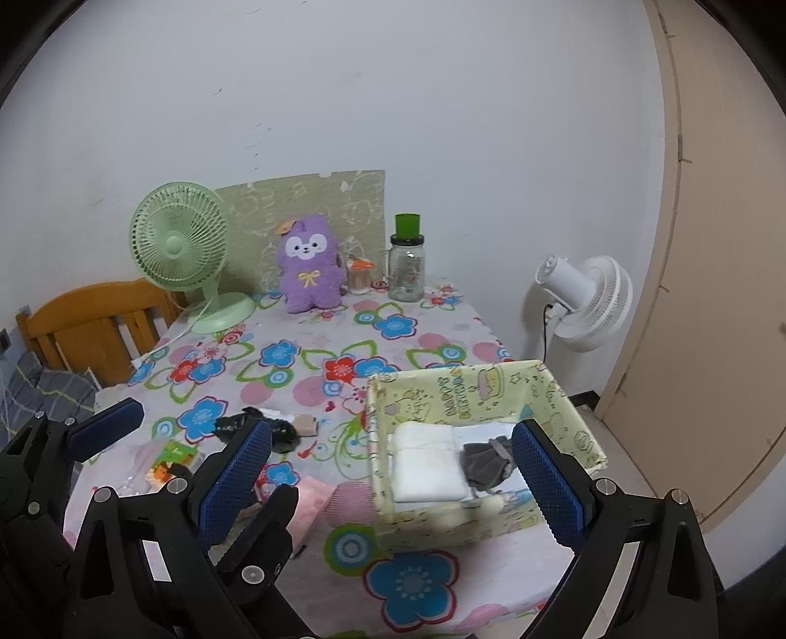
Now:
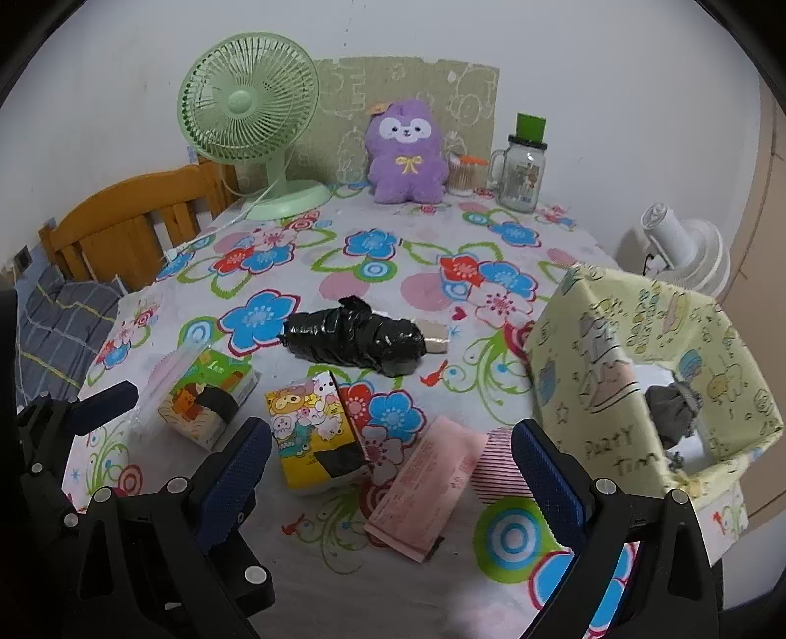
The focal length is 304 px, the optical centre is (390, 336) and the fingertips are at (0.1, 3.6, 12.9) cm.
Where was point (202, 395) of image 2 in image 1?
[170, 468]
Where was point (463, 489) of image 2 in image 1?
[316, 518]
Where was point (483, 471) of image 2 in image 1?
[331, 508]
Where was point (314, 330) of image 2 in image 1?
[230, 428]
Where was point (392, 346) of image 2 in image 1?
[272, 436]
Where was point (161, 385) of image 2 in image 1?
[144, 464]
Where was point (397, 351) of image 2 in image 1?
[276, 439]
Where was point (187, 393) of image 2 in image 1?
[162, 468]
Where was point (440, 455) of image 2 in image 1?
[302, 498]
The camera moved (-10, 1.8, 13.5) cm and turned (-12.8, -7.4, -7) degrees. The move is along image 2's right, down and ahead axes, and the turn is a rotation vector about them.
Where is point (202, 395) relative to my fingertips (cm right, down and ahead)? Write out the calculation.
Match in image 1: (170, 468)
Lens distortion: too large to triangulate
Depth ≈ 18.6 cm
Right of the camera ≈ -13.7 cm
Down from the camera ≈ 4.3 cm
Offset = (right, down, depth) - fingertips = (-13.7, 4.3, 18.6) - (0.1, 3.6, 12.9) = (-13.8, 0.7, 5.7) cm
Between the fingers? no
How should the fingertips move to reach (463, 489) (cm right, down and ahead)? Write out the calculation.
Match in image 1: (316, 518)
Lens distortion: too large to triangulate
Depth ≈ 16.8 cm
Right of the camera ≈ 4.6 cm
Down from the camera ≈ 9.5 cm
Offset = (right, down, depth) - fingertips = (4.6, 9.5, 16.8) - (0.1, 3.6, 12.9) = (4.5, 5.9, 3.9) cm
Between the fingers? no
